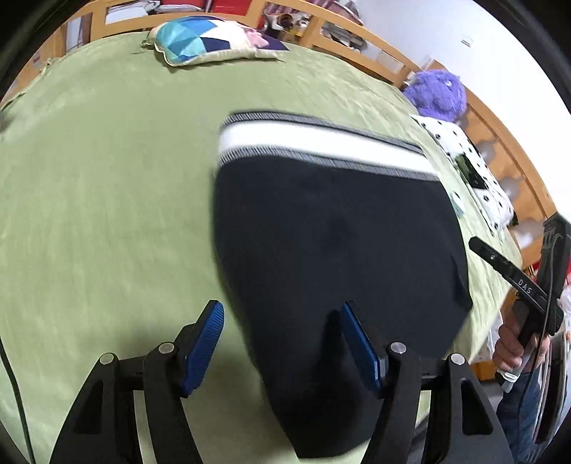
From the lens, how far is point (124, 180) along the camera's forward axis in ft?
0.58

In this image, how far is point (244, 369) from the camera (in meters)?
0.15

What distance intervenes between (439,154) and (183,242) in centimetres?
91.0

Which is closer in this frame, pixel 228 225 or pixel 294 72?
pixel 228 225

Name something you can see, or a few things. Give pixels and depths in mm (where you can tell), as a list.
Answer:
- plush toy (437, 95): 745 mm
- cushion (211, 39)
- pants (332, 232): 154 mm
- bed (107, 196): 163 mm

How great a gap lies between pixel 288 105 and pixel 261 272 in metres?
0.35

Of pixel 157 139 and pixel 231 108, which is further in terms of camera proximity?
pixel 231 108

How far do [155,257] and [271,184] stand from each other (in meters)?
0.11

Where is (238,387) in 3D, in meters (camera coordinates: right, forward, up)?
(-0.033, 0.138, -0.104)

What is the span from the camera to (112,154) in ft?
0.60

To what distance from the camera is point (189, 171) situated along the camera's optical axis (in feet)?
0.69

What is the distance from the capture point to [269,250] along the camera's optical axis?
0.14 metres

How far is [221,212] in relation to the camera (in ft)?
0.52

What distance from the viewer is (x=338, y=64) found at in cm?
71.0

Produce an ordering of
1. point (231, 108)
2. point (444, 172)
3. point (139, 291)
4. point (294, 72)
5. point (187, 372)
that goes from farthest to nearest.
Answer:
1. point (444, 172)
2. point (294, 72)
3. point (231, 108)
4. point (139, 291)
5. point (187, 372)

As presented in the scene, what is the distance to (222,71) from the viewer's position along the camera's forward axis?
350mm

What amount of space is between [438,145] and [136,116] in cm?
107.5

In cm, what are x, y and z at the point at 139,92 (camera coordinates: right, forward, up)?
(-24.8, 24.5, 26.8)
